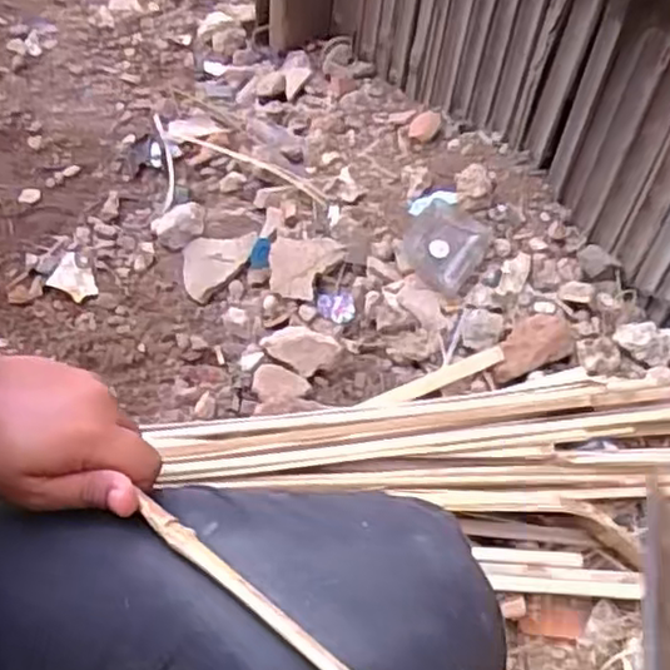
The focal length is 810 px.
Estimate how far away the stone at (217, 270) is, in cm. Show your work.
Endpoints: (187, 295), (255, 233)
True span ≈ 12.3 cm
Span in the image = sqrt((255 - 187)^2 + (295 - 233)^2) = 92 px
Depth = focal length * true span / span in the image = 810 * 12.3 / 92 = 108.3 cm
